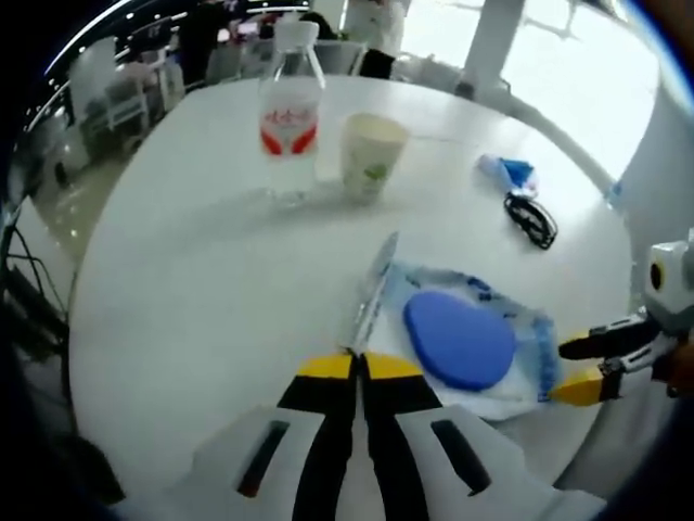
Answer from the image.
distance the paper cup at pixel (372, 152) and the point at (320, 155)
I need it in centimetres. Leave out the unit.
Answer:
12.5
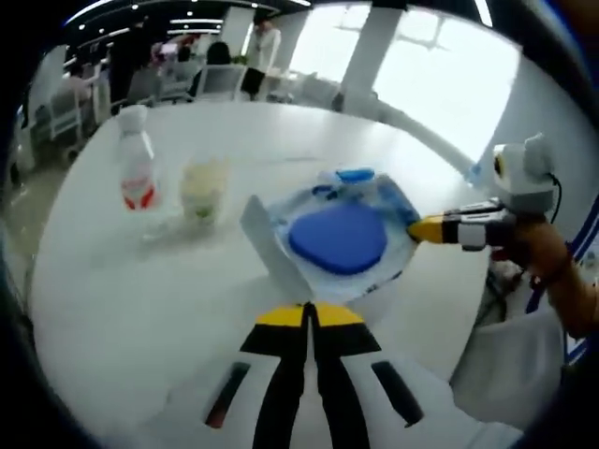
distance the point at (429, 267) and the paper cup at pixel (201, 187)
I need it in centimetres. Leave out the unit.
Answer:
41.3
